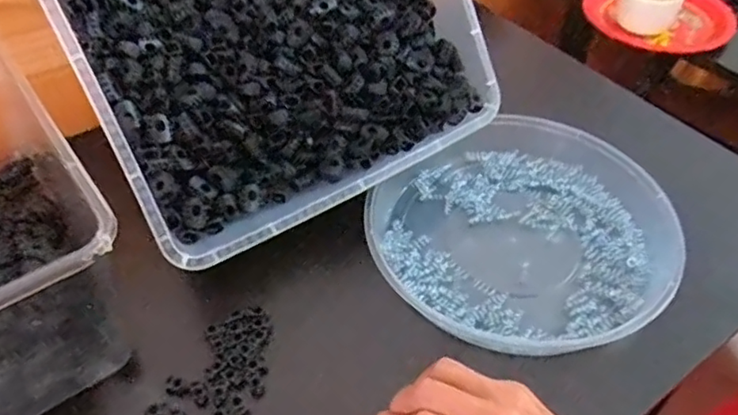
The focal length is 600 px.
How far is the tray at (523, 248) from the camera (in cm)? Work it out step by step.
Edges: (365, 234), (683, 234)
Actual size ≈ 25.2 cm
Size in the image = 683 - 365 = 318 px
Distance = focal length · actual size / size in the image = 600 · 25.2 / 318 = 47.5 cm
